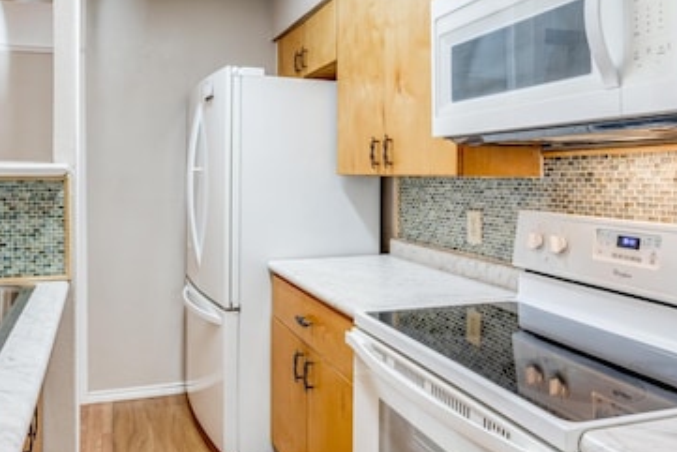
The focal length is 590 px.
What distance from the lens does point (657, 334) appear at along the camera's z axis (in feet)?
4.66

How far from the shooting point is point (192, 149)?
2.91m

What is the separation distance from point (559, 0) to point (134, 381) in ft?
9.73

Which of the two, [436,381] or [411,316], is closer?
[436,381]

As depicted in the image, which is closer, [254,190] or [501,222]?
[501,222]

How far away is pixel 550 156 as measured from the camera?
1.88m

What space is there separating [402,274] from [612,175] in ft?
2.85

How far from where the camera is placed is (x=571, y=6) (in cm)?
122

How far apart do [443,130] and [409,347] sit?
61 cm

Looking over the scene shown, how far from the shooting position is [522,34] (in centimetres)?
137

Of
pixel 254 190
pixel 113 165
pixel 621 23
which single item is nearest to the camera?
pixel 621 23

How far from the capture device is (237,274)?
8.25 feet

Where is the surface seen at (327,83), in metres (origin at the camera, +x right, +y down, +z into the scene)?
(-0.05, -0.65, 2.65)

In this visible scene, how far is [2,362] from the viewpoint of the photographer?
1.17 m

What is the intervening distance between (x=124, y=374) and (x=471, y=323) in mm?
2375

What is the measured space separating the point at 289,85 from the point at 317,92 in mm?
138

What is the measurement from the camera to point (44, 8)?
8.58 feet

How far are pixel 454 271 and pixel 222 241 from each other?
960 mm

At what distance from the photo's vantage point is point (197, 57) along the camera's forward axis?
3333 mm

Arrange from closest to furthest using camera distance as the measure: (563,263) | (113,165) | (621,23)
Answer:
(621,23) < (563,263) < (113,165)

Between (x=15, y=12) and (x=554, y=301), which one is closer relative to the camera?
(x=554, y=301)

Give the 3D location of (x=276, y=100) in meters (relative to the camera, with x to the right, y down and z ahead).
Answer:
(-0.27, -0.55, 2.52)

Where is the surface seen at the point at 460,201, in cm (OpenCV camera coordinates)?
(45, -10, 232)
